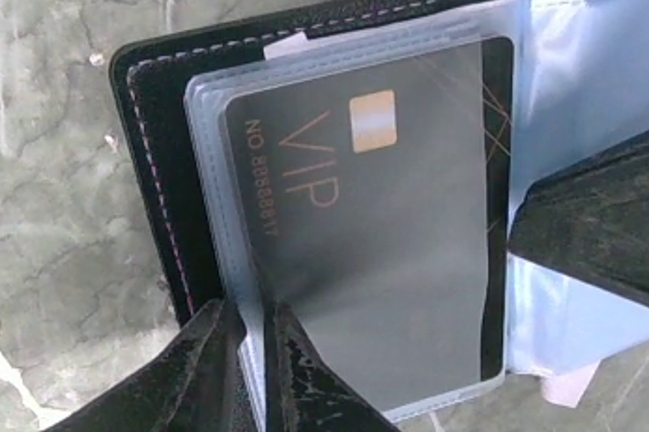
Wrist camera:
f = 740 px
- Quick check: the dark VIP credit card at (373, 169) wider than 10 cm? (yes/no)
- No
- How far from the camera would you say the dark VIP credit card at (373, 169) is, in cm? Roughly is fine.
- 14 cm.
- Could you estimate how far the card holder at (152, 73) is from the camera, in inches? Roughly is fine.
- I'd say 5 in.
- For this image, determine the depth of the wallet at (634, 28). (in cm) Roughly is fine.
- About 14 cm.
